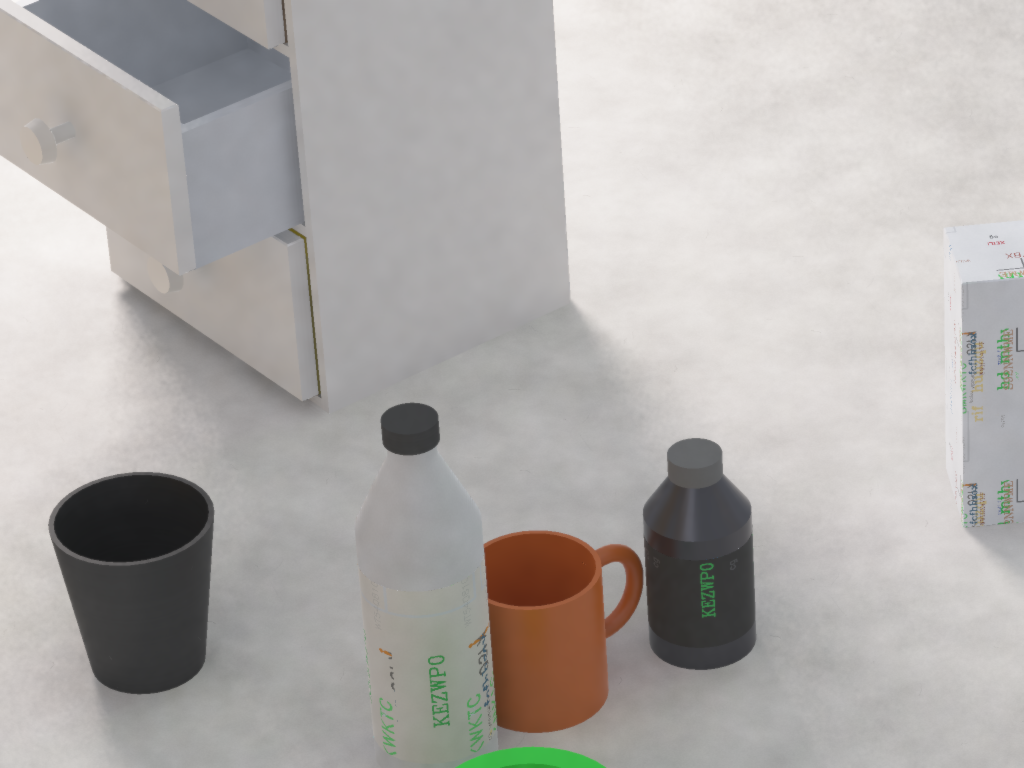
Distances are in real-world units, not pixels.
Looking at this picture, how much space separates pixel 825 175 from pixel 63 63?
0.550 meters

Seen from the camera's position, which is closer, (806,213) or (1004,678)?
(1004,678)

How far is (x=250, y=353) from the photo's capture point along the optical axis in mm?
2883

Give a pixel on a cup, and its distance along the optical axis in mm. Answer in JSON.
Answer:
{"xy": [138, 576], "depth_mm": 2569}

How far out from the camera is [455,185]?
284.5 centimetres

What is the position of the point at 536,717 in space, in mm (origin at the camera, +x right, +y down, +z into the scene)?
(13, 180, 2569)

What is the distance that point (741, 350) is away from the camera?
9.479 feet

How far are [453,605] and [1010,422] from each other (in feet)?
1.247

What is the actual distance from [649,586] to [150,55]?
1.768 feet

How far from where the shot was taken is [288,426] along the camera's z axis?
284.7 cm

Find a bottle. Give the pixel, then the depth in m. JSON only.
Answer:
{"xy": [424, 603], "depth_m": 2.476}

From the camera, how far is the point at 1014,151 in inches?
120.97

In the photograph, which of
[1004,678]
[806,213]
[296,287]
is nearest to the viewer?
[1004,678]

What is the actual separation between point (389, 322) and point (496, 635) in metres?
0.359

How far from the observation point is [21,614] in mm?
2697

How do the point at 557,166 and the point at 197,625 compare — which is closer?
the point at 197,625

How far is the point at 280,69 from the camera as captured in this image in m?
2.951

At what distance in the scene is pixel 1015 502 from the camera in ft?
8.887

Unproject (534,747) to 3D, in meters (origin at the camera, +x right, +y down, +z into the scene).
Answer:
(0.012, 0.190, 2.484)
